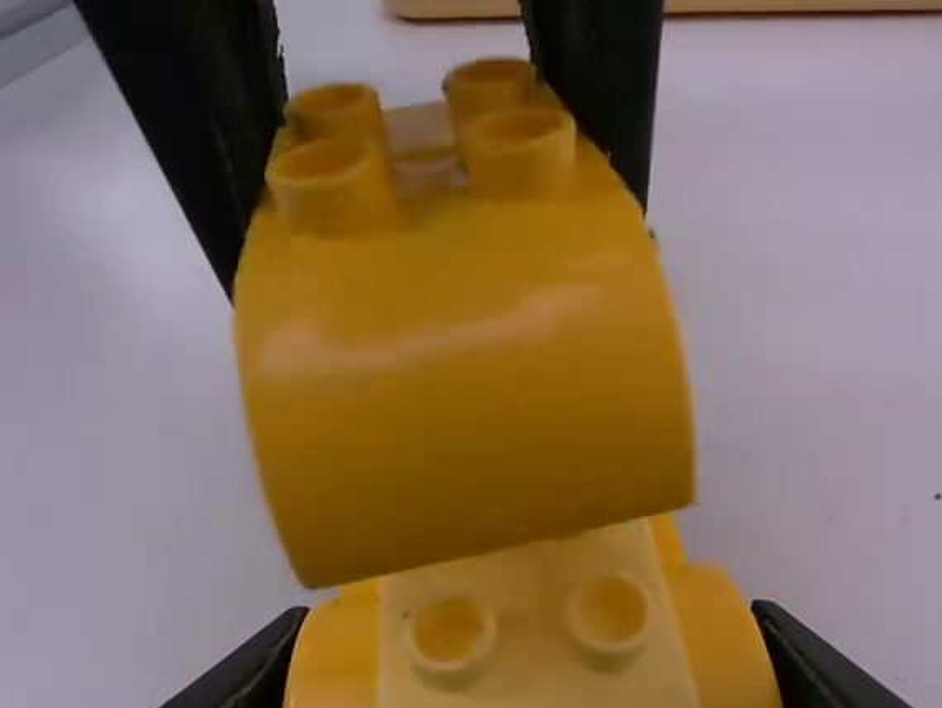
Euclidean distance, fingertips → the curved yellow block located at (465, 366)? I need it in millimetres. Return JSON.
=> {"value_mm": 59}
